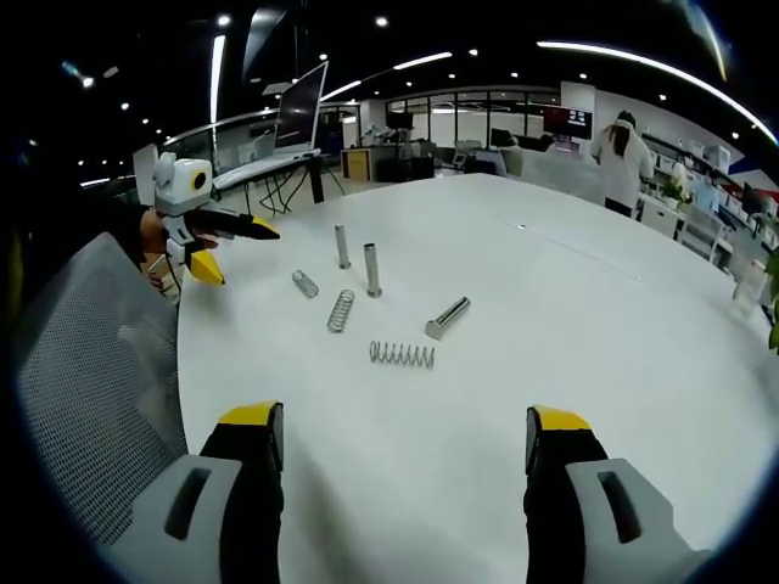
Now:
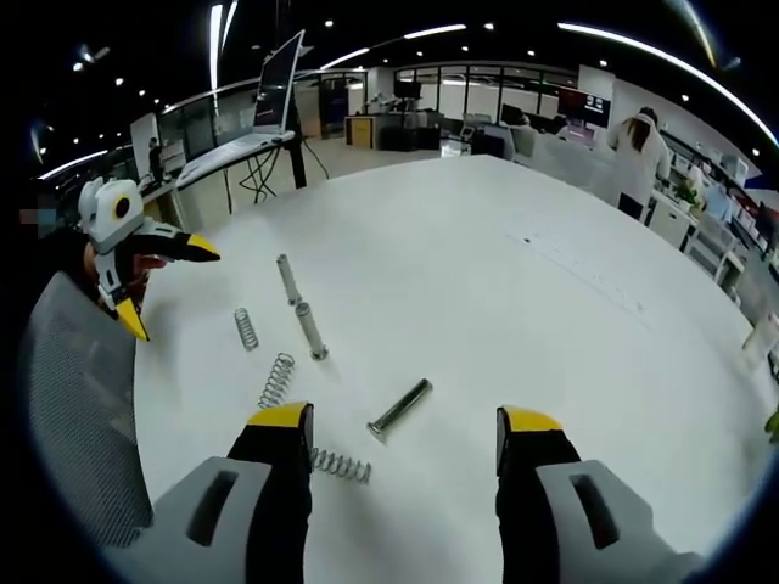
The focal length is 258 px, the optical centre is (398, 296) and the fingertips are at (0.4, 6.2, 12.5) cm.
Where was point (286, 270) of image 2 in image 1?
[342, 237]
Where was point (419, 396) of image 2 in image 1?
[463, 307]
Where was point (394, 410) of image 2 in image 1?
[447, 313]
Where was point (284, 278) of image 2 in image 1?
[338, 244]
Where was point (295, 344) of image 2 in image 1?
[351, 290]
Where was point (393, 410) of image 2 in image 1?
[445, 314]
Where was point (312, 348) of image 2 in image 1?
[369, 287]
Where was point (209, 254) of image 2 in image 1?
[271, 233]
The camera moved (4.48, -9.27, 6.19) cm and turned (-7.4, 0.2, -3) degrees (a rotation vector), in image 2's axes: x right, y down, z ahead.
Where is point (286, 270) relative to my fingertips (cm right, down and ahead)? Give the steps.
Same point in image 1: (342, 237)
Lens distortion: small
Corrected for the turn = (342, 237) rotated by (7.4, -0.2, 3) degrees = (343, 198)
Parallax in y = 198 - 270 = -72 px
Pixels from centre = 198 - 296 = -98 px
Depth = (focal length * move down - pixels from centre * move ahead) / parallax = (258 * (-9.27) - (-98) * 6.19) / (-72) = (-2391.66 - (-606.62)) / (-72) = -1785.04 / (-72) = 24.8 cm
Right of the camera ≈ -11.5 cm
Down from the camera ≈ -2.7 cm
From the fingertips = (right, down, depth) - fingertips = (-11.5, -2.7, 24.8) - (0.4, 6.2, 12.5) = (-11.9, -8.9, 12.3) cm
Between the fingers? no
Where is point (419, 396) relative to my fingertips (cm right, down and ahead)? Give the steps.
Same point in image 1: (463, 307)
Lens distortion: small
Corrected for the turn = (463, 307) rotated by (7.4, -0.2, 3) degrees = (462, 277)
Parallax in y = 277 - 396 = -119 px
Pixels from centre = 277 - 296 = -19 px
Depth = (focal length * move down - pixels from centre * move ahead) / parallax = (258 * (-9.27) - (-19) * 6.19) / (-119) = (-2391.66 - (-117.61)) / (-119) = -2274.05 / (-119) = 19.1 cm
Right of the camera ≈ 1.7 cm
Down from the camera ≈ 7.9 cm
From the fingertips = (right, down, depth) - fingertips = (1.7, 7.9, 19.1) - (0.4, 6.2, 12.5) = (1.3, 1.7, 6.6) cm
Between the fingers? no
